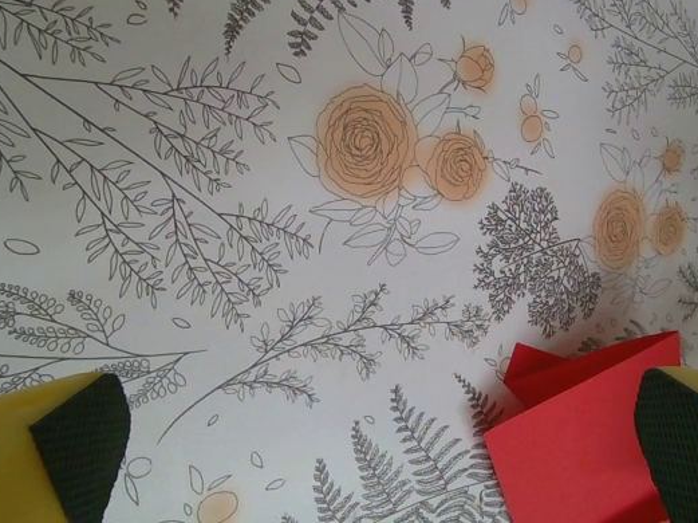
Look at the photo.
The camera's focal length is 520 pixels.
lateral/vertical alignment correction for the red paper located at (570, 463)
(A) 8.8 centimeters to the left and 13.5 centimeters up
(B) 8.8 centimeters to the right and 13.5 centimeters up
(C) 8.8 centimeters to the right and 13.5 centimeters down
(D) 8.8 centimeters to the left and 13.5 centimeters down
(C) 8.8 centimeters to the right and 13.5 centimeters down
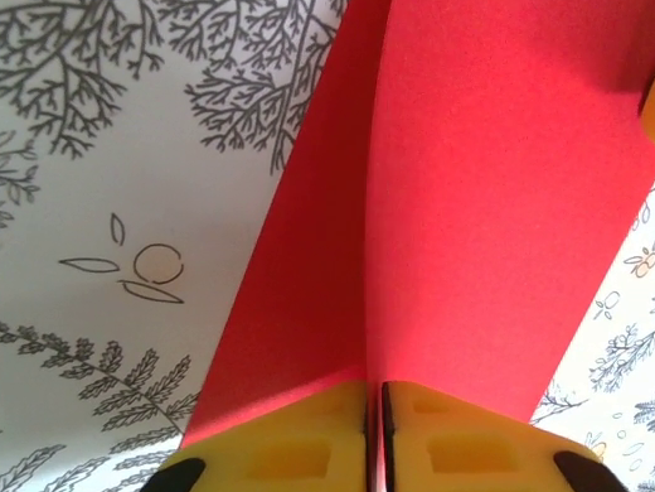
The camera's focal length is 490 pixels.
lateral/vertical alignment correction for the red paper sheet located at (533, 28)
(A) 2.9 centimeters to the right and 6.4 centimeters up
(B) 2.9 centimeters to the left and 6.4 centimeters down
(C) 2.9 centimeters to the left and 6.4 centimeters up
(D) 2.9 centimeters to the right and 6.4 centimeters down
(A) 2.9 centimeters to the right and 6.4 centimeters up
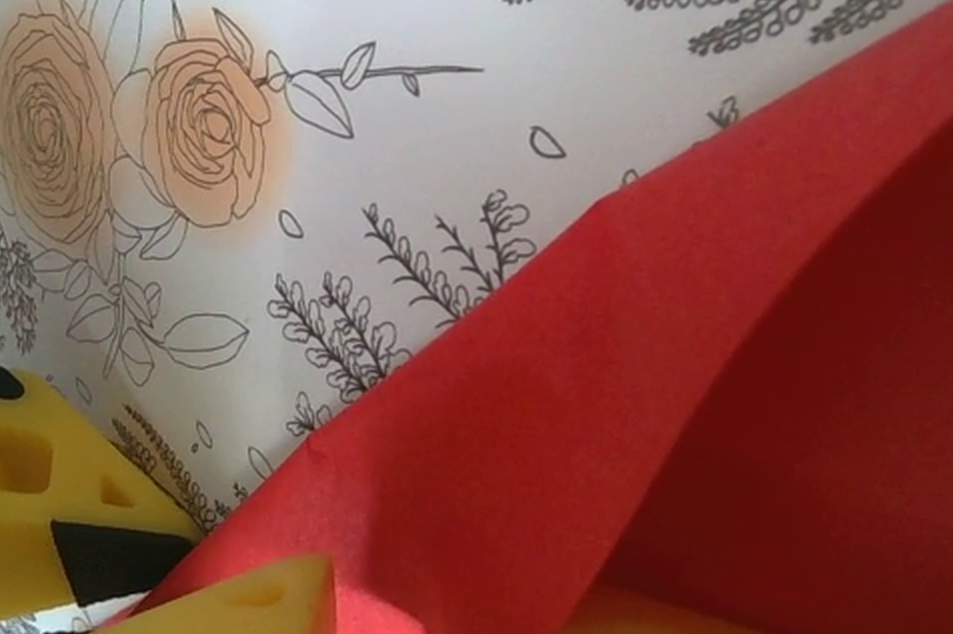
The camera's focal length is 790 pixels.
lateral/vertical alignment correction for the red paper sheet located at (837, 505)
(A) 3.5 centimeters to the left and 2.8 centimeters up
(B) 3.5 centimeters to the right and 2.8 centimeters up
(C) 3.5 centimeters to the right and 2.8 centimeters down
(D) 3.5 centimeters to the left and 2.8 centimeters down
(B) 3.5 centimeters to the right and 2.8 centimeters up
